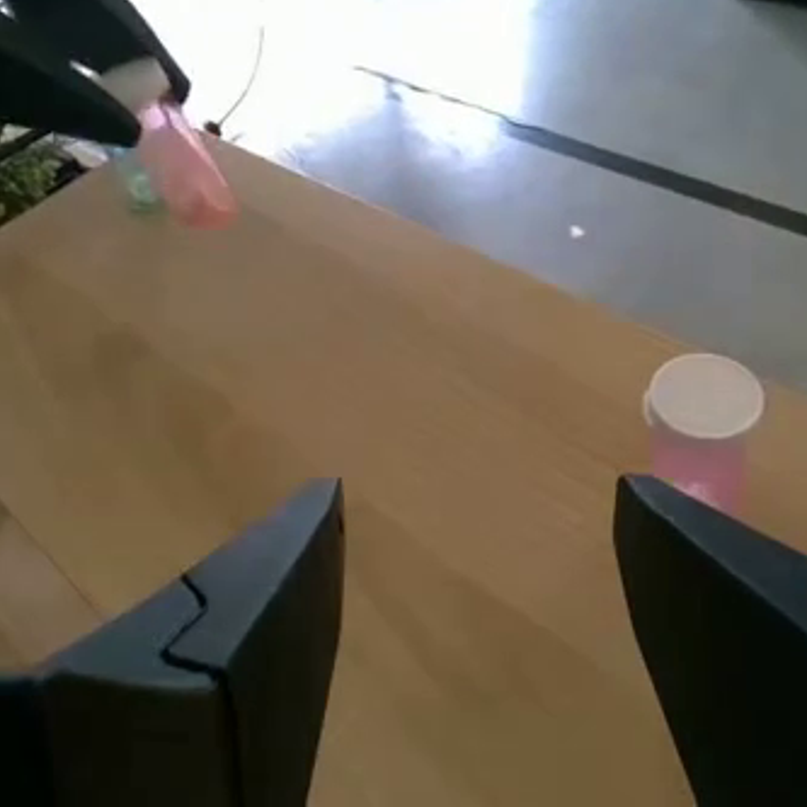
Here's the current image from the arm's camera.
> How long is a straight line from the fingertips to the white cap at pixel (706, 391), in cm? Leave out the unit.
10.0
